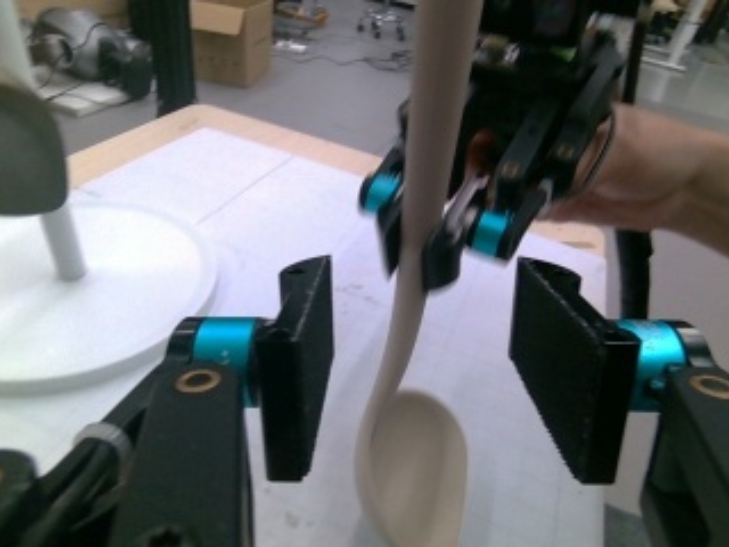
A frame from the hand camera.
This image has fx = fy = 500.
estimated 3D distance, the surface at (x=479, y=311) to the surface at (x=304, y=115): 203.3 centimeters
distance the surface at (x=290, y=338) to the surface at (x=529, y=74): 16.2 centimeters
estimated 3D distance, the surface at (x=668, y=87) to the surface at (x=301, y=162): 390.9 centimeters
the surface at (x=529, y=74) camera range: 19.0 centimeters
